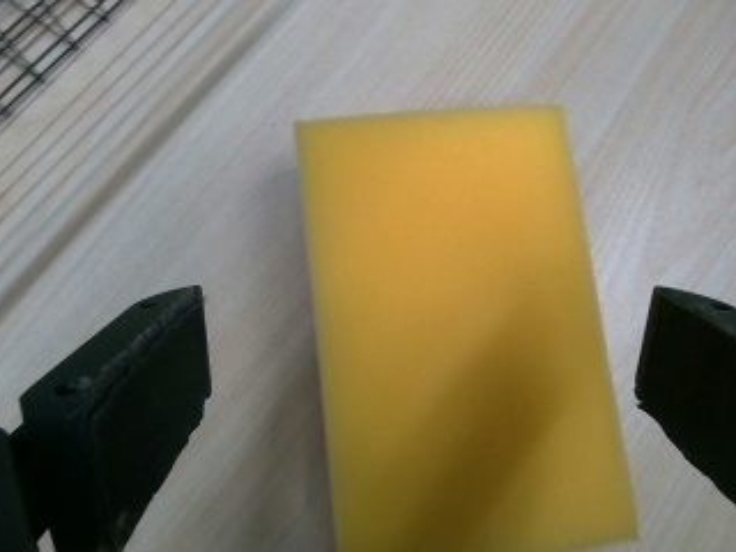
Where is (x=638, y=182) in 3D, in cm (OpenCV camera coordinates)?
(8.9, -3.1, 16.2)

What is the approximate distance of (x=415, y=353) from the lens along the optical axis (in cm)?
11.5

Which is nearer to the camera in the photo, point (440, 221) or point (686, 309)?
point (686, 309)

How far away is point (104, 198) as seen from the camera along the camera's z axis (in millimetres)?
144

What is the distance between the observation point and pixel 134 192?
0.477 ft

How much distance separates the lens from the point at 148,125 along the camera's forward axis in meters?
0.149

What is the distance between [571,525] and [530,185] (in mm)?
81

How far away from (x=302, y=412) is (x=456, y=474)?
4.9 cm

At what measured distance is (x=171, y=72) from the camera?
0.152 m

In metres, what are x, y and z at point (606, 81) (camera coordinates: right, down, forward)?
(0.081, -0.066, 0.167)

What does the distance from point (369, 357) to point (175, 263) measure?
0.216ft

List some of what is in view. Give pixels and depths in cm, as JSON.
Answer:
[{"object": "flat yellow rectangular foam sponge", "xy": [461, 334], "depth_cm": 11.7}]

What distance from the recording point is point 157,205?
5.72 inches

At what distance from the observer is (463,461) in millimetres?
112

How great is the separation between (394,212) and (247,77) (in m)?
0.072

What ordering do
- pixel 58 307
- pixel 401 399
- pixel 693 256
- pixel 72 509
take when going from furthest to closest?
1. pixel 693 256
2. pixel 58 307
3. pixel 401 399
4. pixel 72 509

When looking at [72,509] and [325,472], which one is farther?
[325,472]

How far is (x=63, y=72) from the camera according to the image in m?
0.149
